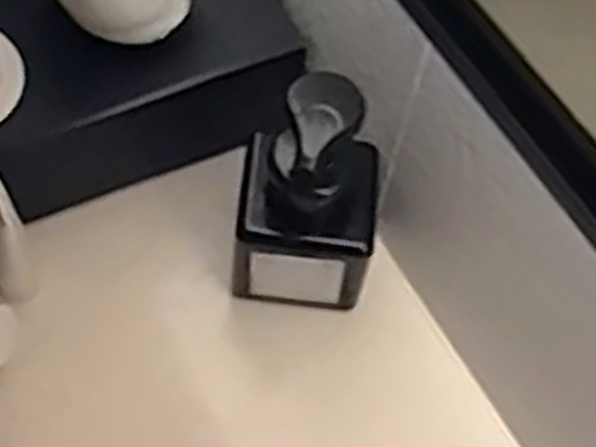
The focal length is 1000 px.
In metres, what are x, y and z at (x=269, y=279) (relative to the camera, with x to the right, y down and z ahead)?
(-0.015, 0.028, 0.497)

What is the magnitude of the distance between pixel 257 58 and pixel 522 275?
18.3 centimetres

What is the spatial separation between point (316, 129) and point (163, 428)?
0.626ft

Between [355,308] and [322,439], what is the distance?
70 mm

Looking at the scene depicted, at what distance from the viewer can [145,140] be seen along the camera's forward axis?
1.729ft

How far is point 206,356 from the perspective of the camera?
532 mm

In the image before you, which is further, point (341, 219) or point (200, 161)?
point (200, 161)

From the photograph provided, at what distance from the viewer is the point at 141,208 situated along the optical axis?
1.818 ft

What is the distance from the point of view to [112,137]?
0.512m

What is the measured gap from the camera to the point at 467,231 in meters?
0.534

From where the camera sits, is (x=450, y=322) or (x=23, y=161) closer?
(x=23, y=161)

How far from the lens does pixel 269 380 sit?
535 millimetres

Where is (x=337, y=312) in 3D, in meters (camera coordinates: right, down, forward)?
(0.021, 0.047, 0.540)

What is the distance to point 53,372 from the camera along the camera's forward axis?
505mm

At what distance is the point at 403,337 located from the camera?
0.534 meters

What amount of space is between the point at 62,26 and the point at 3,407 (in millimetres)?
195

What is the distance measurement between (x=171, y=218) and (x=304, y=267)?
0.104m

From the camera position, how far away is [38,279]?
0.520 metres

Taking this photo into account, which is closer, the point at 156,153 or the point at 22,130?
the point at 22,130

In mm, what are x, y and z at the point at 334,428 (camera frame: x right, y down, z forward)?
(19, 107, 529)

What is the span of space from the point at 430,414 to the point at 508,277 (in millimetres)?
86
